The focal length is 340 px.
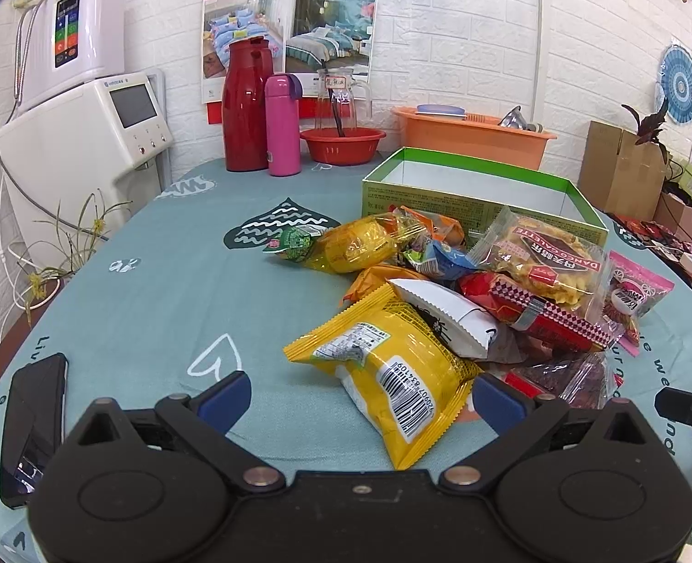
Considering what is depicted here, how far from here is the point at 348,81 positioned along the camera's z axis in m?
0.618

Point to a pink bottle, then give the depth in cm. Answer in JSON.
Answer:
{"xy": [281, 123], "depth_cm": 55.8}

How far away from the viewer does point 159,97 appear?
0.659 metres

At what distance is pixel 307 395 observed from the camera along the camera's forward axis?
20.7cm

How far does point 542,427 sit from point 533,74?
931 mm

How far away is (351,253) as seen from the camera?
10.15 inches

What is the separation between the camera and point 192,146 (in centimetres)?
75.1

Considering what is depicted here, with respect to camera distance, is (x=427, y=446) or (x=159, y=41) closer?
(x=427, y=446)

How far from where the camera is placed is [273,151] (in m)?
0.587

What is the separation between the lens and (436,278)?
0.257 m

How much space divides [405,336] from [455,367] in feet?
0.109

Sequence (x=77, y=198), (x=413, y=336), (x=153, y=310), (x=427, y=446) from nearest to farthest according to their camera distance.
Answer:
(x=427, y=446), (x=413, y=336), (x=153, y=310), (x=77, y=198)

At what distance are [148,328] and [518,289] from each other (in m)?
0.286

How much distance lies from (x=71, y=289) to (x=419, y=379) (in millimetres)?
400

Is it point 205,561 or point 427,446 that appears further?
point 427,446

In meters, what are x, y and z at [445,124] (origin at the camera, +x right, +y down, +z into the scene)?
(0.168, -0.271, 0.527)

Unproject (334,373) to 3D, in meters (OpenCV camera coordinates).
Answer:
(-0.007, 0.057, 0.207)

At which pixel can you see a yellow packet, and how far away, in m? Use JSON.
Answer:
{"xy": [389, 370], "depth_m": 0.171}

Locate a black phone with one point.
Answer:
[29,425]

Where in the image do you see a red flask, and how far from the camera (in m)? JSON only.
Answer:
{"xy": [246, 105], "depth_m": 0.594}

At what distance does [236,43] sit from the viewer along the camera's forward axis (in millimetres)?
539
